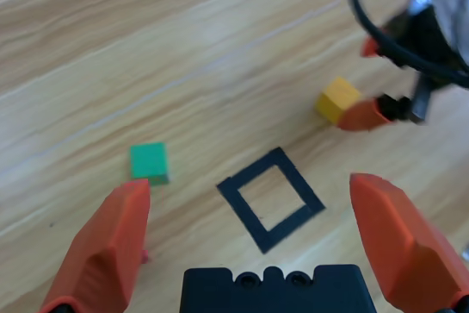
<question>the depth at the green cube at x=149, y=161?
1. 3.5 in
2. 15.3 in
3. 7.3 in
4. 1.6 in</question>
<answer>2.</answer>
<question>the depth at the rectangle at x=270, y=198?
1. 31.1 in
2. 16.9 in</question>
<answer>2.</answer>
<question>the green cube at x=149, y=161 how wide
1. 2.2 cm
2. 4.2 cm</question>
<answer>2.</answer>
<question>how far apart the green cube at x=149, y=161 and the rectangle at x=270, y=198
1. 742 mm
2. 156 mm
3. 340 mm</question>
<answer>2.</answer>
